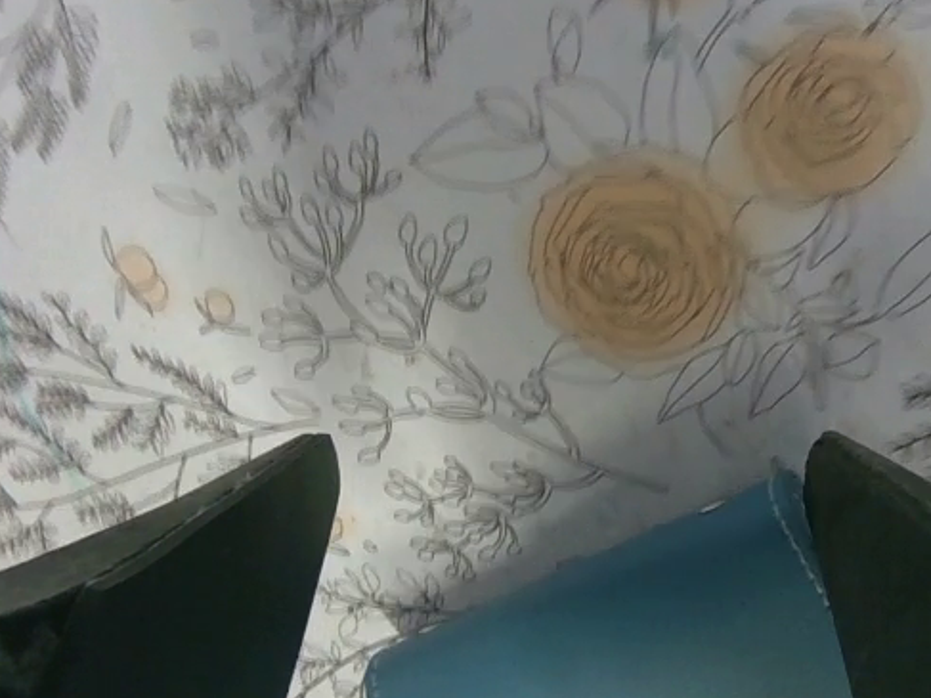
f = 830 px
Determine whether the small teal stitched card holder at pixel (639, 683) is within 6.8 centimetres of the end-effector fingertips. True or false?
true

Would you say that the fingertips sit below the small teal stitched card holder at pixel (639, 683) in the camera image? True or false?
false

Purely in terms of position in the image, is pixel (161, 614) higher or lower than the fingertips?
lower

